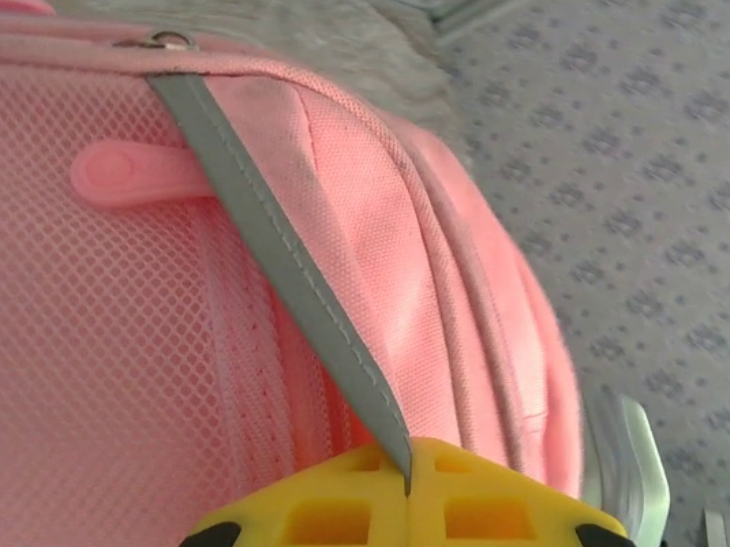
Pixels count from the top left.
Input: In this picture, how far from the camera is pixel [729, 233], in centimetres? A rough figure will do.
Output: I'd say 64 centimetres.
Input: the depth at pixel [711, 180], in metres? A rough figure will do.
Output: The camera is 0.64 metres from pixel [711, 180].
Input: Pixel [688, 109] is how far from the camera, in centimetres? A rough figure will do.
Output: That's 63 centimetres.
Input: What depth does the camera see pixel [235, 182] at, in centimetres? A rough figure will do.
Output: Pixel [235, 182] sits about 10 centimetres away.
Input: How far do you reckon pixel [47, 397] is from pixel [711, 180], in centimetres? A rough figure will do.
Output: My estimate is 73 centimetres.
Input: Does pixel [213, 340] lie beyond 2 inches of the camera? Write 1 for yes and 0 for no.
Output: 1
